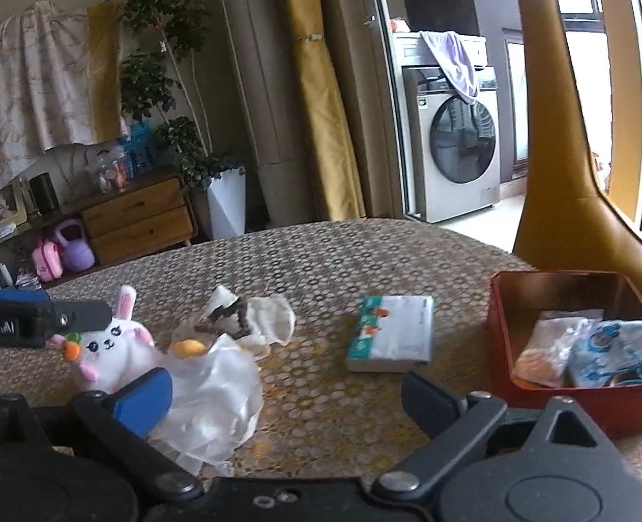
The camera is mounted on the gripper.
1. i need the depth for pixel (561, 159)
(in m) Round it.
~0.6 m
2. Work out how far pixel (163, 58) is from the camera's viewpoint. (in m) Round it.
~1.5 m
3. distance from pixel (59, 85) to pixel (561, 159) (m)? Round it.
~2.0 m
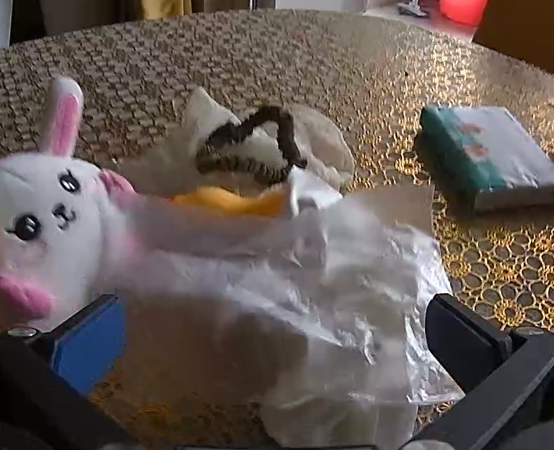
4. i need the depth for pixel (470, 3)
(in m) Round it.
~2.1 m
5. Work out how far pixel (26, 172) is from the camera's viewpoint. (in m) Round it.
~0.2 m
6. distance from pixel (45, 409) to pixel (396, 99) (m)? Round it.
~0.4 m
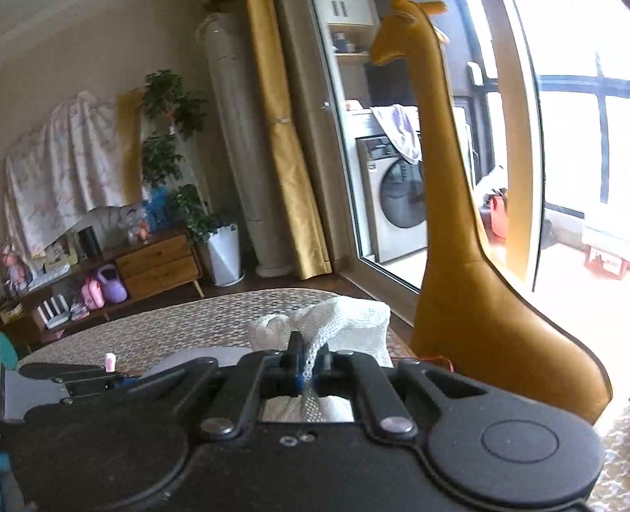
7. i need the depth for pixel (212, 77)
(in m) Round it.
~1.5 m
8. Work out how far pixel (553, 140) is from the camera's viewpoint. (in m) Round it.
~1.6 m
9. distance from pixel (553, 140) to pixel (352, 265) (m)? Round it.
~1.8 m
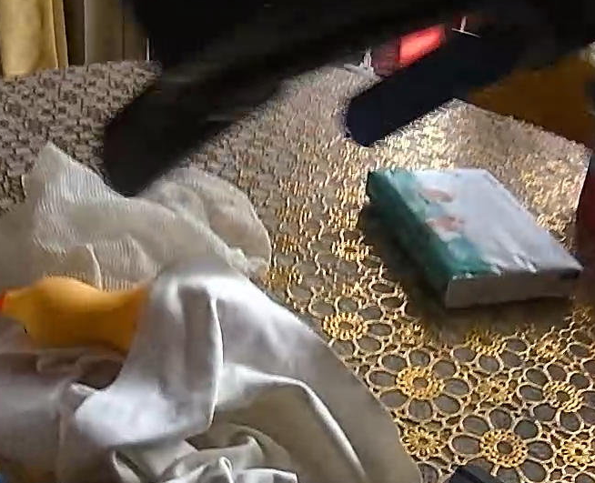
10. i need the depth for pixel (531, 172)
(in m) Round it.
~0.5 m
11. Work out how far pixel (496, 299) is from the camera's viewpoint. (in m) Round it.
~0.3 m
12. distance from pixel (107, 457) to pixel (349, 261) (m)? Round it.
~0.2 m
